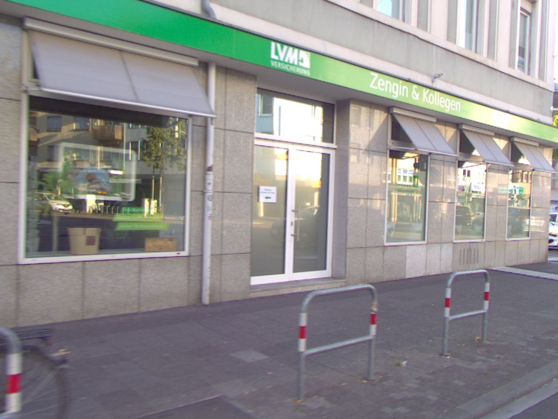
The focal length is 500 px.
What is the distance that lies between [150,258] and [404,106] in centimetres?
578

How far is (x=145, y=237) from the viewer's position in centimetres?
785

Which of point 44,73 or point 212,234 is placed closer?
point 44,73

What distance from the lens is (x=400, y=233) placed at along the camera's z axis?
10096mm

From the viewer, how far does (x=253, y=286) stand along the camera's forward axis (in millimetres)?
7606

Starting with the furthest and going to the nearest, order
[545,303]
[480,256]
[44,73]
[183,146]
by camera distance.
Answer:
[480,256] → [545,303] → [183,146] → [44,73]

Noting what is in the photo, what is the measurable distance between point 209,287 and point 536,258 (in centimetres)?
1088

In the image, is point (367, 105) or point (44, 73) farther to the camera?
point (367, 105)

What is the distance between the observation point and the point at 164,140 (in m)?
7.34

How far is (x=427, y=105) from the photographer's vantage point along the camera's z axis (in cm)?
983

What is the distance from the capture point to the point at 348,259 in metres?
9.00

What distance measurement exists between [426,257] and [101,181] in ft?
22.6

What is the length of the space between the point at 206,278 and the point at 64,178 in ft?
7.49

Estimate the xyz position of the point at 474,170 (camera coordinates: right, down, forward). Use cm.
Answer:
(485, -94, 1258)

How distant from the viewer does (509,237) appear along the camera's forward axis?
13.1 m

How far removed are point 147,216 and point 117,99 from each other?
5.20ft

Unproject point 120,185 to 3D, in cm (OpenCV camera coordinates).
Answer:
(-217, -32, 679)

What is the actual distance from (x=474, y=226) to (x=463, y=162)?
172 centimetres

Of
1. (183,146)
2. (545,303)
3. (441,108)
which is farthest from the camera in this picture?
(441,108)

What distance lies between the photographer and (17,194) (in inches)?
252

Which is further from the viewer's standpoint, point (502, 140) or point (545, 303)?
point (502, 140)

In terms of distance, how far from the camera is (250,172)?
24.5ft

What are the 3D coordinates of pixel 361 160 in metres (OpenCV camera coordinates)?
(1.49, -0.85, 9.12)
